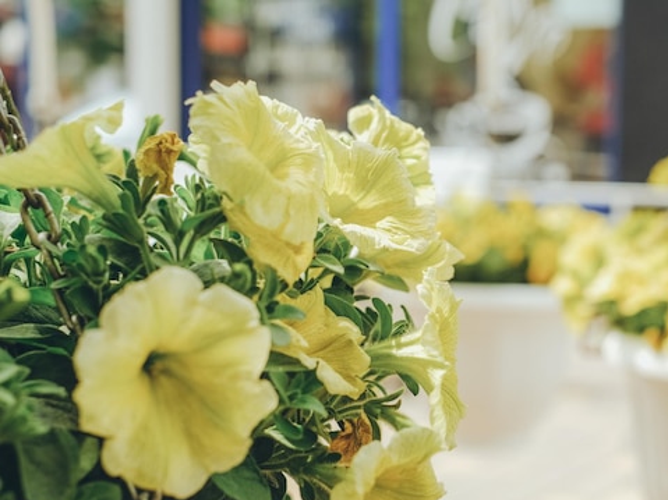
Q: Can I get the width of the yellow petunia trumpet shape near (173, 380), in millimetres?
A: 77 millimetres
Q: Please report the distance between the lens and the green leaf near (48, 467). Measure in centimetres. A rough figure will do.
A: 62 centimetres
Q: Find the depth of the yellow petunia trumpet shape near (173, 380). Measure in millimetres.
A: 617 millimetres
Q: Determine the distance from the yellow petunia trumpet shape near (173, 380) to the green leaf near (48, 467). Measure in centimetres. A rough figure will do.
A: 6 centimetres
